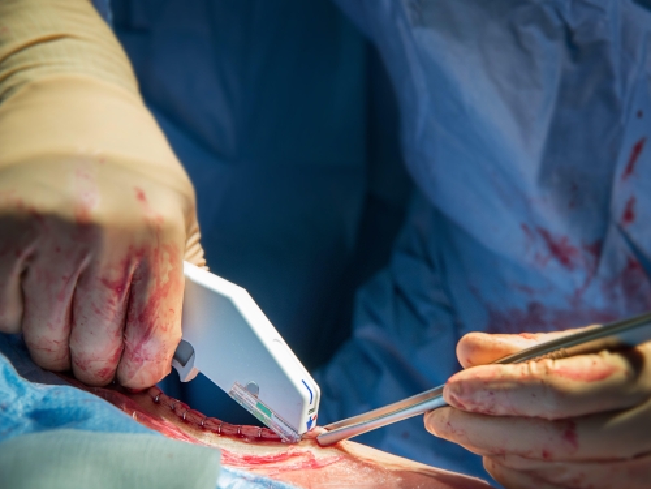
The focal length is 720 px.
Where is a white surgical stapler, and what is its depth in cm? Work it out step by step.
Position in the image: (244, 355)
Opposite edges: (184, 264), (309, 429)
Span in pixels = sqrt((309 - 184)^2 + (429 - 264)^2) = 207 px
Physical span ≈ 9.0 cm
Depth = focal length * physical span / span in pixels = 720 * 9.0 / 207 = 31.3 cm
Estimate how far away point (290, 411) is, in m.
0.307
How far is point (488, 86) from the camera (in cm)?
43.7
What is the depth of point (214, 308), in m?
0.315
